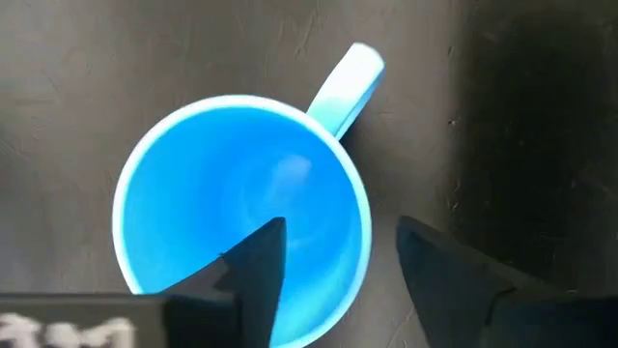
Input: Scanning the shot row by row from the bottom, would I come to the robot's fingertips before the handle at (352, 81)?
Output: yes
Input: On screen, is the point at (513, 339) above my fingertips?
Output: no
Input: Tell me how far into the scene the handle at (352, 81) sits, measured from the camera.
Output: about 10.6cm
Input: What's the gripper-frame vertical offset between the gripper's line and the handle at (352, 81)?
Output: 4.8cm up
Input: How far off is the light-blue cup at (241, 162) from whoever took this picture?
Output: about 16.9cm
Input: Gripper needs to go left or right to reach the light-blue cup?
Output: left
